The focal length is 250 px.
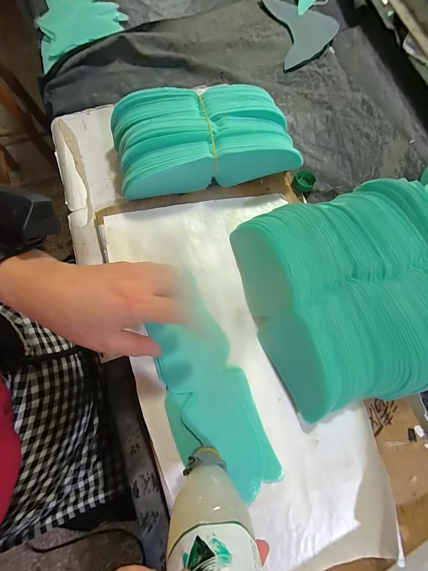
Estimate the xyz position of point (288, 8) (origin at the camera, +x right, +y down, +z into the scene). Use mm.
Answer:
(128, -500, 481)

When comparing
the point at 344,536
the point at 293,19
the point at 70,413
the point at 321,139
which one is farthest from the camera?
the point at 293,19

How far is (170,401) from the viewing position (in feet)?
0.885

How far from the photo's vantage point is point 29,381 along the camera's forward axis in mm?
269

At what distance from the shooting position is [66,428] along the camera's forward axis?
303 millimetres

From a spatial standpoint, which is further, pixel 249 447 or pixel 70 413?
pixel 70 413

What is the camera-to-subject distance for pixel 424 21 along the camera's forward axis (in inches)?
16.76

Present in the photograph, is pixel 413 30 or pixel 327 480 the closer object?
pixel 327 480

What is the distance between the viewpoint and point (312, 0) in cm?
49.2

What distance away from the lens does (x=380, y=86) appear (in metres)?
0.459

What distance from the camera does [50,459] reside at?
28.3 cm

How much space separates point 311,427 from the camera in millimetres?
289

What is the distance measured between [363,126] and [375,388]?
41.1cm

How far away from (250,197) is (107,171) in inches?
8.44

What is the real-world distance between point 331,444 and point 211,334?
0.180m

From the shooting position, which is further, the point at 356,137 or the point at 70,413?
the point at 356,137

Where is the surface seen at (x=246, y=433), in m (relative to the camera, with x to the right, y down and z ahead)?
(0.032, 0.163, 0.270)

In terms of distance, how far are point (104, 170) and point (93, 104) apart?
0.382 ft

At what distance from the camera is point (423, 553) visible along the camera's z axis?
0.243 m

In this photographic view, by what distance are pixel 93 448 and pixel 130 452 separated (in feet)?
0.516

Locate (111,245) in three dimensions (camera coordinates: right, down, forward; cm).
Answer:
(-13.8, -5.1, 31.7)

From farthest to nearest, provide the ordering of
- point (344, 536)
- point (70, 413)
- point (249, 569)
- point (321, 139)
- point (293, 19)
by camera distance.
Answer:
point (293, 19) → point (321, 139) → point (70, 413) → point (344, 536) → point (249, 569)

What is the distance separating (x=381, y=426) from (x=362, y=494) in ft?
0.243
